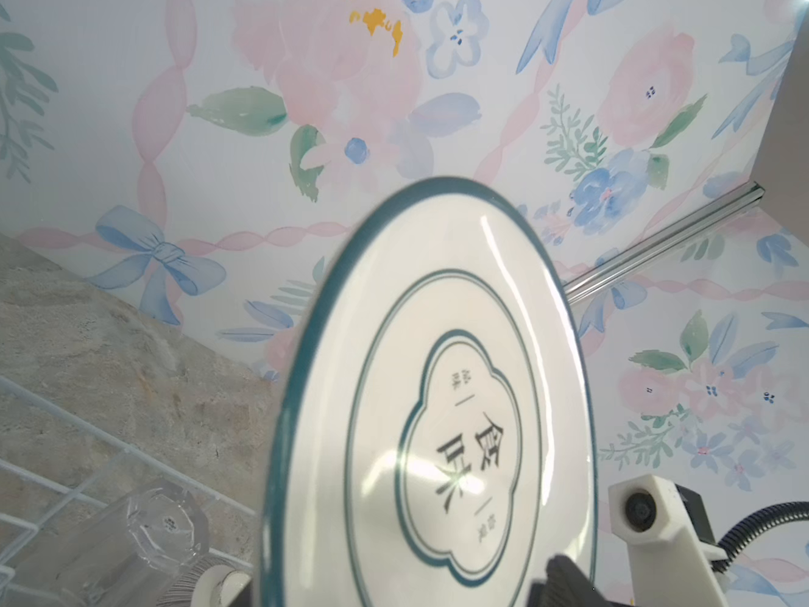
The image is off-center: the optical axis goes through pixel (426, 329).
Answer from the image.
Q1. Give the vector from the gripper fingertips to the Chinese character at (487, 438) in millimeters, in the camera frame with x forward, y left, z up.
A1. [52, -25, 19]

